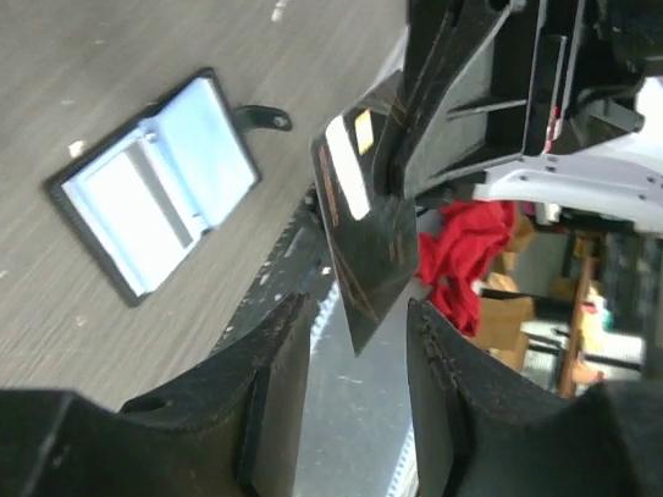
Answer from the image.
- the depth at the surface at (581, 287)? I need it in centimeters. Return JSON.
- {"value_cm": 313}
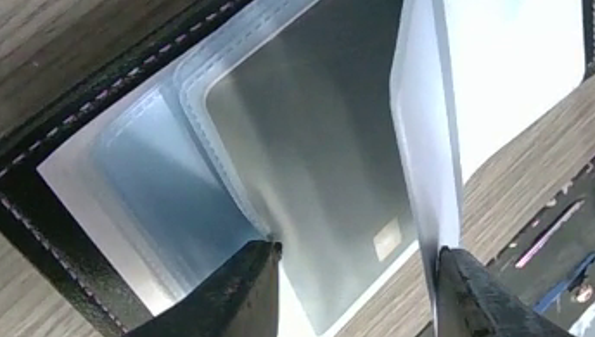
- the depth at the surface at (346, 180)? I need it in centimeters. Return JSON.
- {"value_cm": 16}
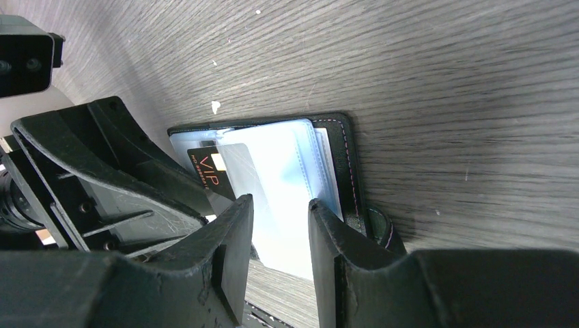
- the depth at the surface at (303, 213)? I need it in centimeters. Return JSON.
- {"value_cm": 16}
